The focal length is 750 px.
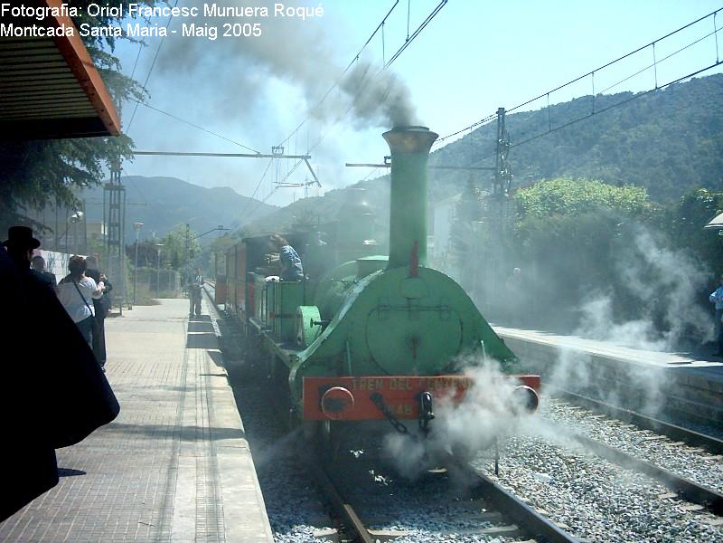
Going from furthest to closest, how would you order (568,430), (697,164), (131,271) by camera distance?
(697,164), (131,271), (568,430)

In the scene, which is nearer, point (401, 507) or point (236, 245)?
point (401, 507)

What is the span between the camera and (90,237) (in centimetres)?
4166

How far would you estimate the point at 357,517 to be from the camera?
542 centimetres

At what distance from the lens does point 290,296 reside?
28.4 ft

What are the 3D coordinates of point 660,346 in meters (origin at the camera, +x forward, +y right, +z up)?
(16.59, 6.59, -1.65)

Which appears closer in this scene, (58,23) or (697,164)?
(58,23)

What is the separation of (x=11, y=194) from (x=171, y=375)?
4.21 metres

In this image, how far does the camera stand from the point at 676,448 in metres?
8.13

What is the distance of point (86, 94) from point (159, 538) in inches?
106

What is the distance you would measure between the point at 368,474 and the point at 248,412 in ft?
11.6

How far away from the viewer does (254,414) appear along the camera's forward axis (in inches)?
388

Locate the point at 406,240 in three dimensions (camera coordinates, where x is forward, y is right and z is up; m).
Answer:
(6.64, 0.39, 0.28)

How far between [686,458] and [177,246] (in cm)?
7093

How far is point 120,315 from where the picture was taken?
25375 mm

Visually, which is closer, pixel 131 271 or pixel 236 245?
pixel 236 245

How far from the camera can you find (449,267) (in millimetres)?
30734

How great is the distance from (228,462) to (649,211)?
19125 millimetres

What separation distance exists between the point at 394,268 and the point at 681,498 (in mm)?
3024

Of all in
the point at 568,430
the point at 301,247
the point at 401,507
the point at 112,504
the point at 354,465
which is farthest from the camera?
the point at 301,247

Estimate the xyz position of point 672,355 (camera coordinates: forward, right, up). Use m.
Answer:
(14.23, 5.89, -1.58)

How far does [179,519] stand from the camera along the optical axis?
14.3ft

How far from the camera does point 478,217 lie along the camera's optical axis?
44.9 meters
